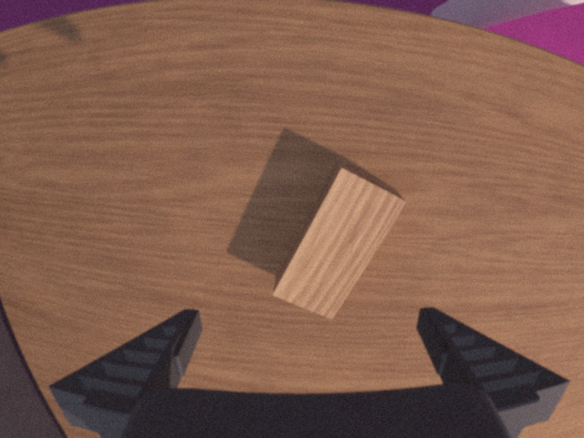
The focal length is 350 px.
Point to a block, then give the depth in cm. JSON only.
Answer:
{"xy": [337, 240], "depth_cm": 22.4}

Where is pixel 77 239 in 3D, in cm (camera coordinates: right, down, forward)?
(-18.9, 1.8, 26.4)

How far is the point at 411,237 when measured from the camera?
9.89 inches

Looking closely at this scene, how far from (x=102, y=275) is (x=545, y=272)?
0.405m

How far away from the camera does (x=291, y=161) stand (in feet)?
0.770

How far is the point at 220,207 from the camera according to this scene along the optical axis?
0.248 m

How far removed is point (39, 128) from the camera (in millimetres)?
229

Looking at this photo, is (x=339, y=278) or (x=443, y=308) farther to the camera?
(x=443, y=308)

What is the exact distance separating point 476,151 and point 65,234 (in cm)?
34.6

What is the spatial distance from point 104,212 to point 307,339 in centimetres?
20.3

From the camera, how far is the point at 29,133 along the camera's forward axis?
231 millimetres

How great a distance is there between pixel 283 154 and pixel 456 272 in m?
0.169

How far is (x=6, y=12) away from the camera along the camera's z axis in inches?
28.70

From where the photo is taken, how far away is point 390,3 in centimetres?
73.4

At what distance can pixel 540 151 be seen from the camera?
221 millimetres

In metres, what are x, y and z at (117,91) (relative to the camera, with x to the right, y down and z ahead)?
(-0.128, -0.093, 0.220)
